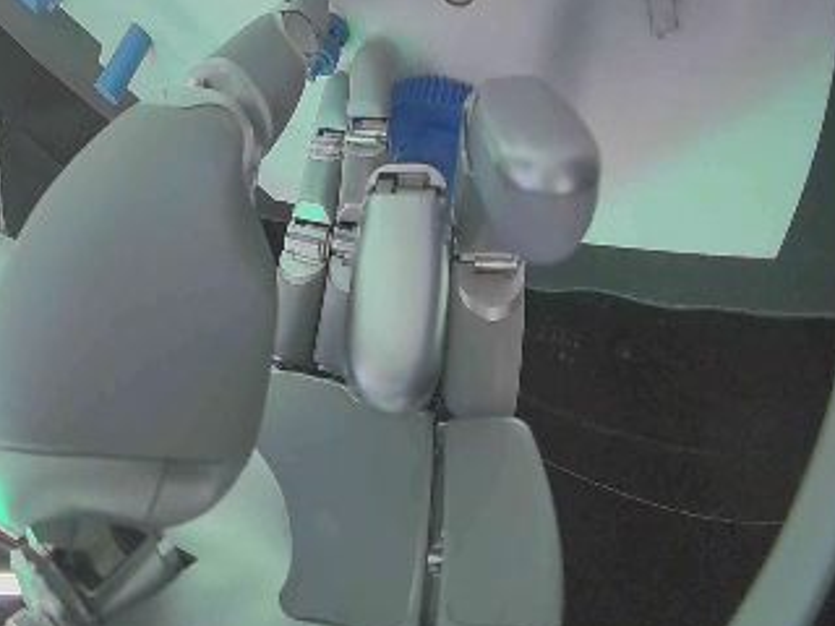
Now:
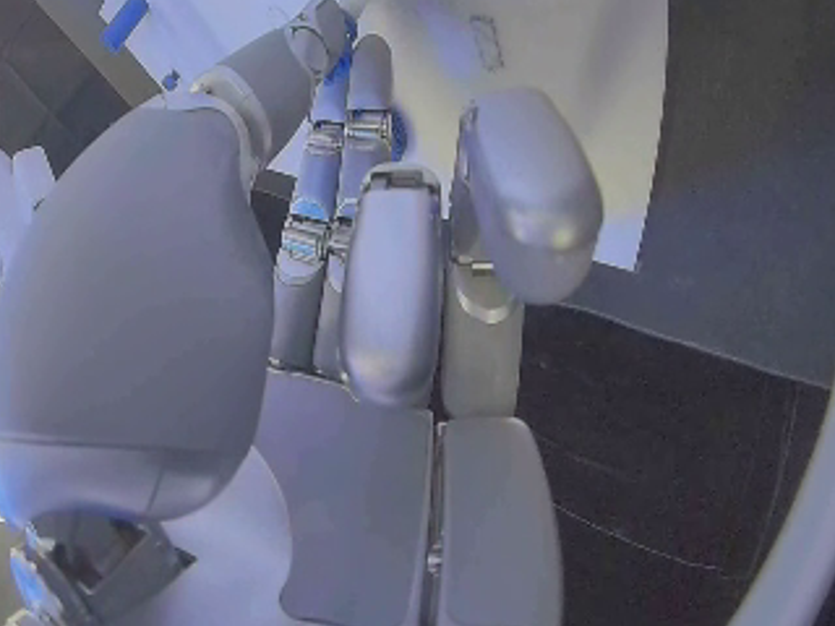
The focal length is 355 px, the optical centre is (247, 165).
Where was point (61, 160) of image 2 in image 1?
hidden
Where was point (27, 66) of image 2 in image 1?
[42, 132]
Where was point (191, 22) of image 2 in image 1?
[207, 48]
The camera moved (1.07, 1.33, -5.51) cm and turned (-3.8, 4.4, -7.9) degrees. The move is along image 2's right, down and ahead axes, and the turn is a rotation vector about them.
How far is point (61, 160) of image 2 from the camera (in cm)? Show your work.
Match in image 1: hidden, so can't triangulate
Depth by eye ≈ 108.6 cm
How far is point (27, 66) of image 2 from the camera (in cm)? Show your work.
Match in image 1: (42, 132)
Lens distortion: too large to triangulate
Depth by eye ≈ 99.4 cm
